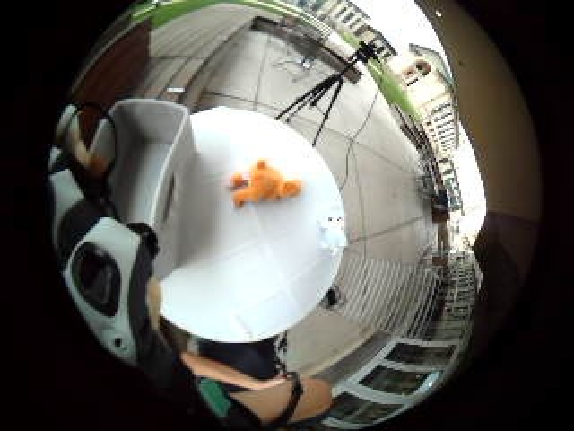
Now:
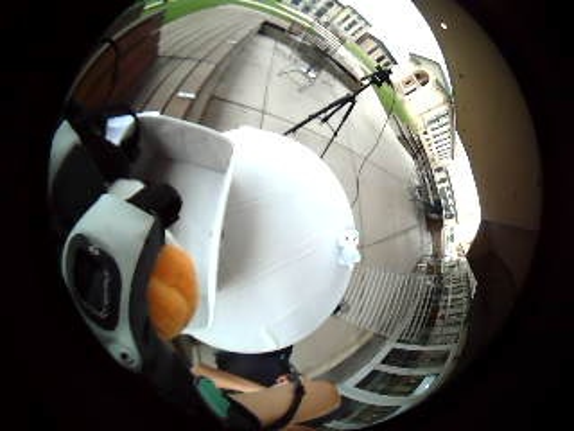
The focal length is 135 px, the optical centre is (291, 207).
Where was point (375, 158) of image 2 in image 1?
[376, 147]
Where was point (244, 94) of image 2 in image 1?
[237, 87]
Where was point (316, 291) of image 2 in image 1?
[295, 278]
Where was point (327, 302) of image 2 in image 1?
[311, 289]
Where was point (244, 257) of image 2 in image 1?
[209, 233]
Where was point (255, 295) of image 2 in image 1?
[221, 276]
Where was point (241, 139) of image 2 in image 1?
[212, 116]
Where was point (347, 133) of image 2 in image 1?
[343, 121]
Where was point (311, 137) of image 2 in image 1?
[305, 125]
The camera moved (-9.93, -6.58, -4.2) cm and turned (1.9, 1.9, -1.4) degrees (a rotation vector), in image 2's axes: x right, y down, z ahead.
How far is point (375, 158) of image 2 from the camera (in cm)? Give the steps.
In image 1: (376, 147)
Lens distortion: too large to triangulate
Estimated depth ≈ 242.2 cm
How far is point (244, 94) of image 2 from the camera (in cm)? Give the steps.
In image 1: (237, 87)
Lens distortion: too large to triangulate
Estimated depth ≈ 124.5 cm
